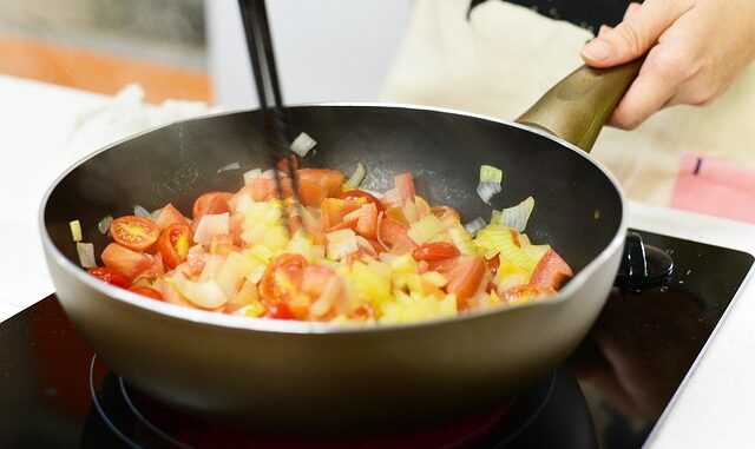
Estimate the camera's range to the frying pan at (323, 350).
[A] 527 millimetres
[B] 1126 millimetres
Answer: [A] 527 millimetres
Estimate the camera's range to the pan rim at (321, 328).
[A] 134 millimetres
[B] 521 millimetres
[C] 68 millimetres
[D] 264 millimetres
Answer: [B] 521 millimetres
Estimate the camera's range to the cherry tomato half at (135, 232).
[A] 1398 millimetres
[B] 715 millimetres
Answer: [B] 715 millimetres
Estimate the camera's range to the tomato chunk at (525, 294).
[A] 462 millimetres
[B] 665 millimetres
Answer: [B] 665 millimetres
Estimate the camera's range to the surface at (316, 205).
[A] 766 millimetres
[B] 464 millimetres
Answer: [A] 766 millimetres
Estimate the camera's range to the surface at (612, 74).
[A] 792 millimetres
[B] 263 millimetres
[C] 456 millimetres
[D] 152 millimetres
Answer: [A] 792 millimetres
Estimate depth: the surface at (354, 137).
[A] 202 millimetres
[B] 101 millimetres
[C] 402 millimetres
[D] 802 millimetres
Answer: [D] 802 millimetres
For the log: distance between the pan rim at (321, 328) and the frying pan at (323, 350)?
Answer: 11 millimetres
